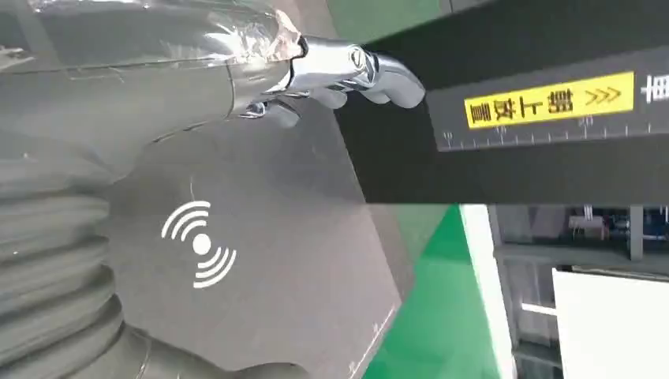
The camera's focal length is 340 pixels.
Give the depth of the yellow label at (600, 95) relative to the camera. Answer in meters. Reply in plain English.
Along the camera's viewing axis, the yellow label at (600, 95) is 0.194 m out.

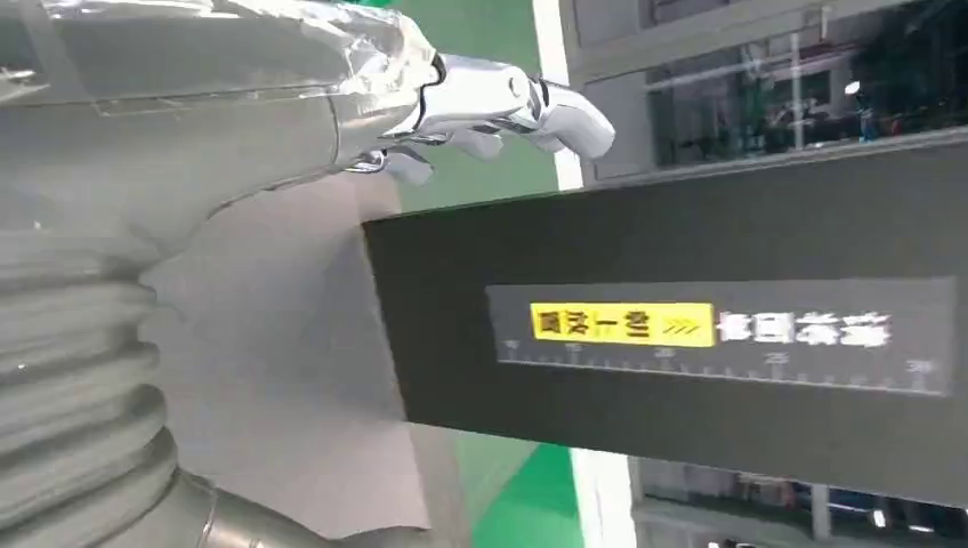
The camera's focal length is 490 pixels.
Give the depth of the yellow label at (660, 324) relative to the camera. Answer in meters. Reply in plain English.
Along the camera's viewing axis, the yellow label at (660, 324) is 0.239 m out.

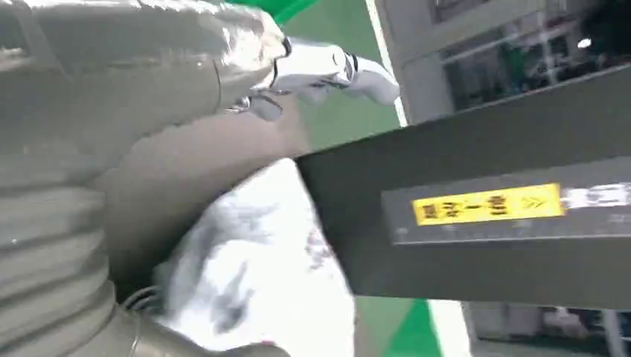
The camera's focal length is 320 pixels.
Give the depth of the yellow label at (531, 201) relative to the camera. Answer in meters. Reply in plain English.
Along the camera's viewing axis, the yellow label at (531, 201) is 0.207 m out.

